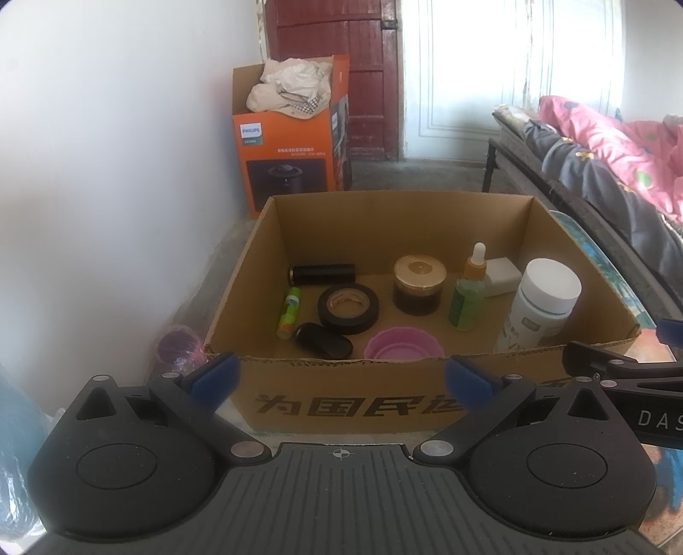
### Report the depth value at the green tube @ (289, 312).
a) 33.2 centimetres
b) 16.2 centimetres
a

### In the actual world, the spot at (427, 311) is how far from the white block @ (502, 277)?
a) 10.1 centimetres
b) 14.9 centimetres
a

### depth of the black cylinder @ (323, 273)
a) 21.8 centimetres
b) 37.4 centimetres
b

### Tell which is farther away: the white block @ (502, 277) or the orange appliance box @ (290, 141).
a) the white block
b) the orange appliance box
b

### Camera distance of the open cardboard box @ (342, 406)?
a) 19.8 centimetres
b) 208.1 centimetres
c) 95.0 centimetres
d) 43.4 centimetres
a

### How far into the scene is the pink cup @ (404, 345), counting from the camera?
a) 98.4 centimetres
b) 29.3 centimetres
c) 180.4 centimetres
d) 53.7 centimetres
b

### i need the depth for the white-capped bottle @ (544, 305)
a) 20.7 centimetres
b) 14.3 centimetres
a

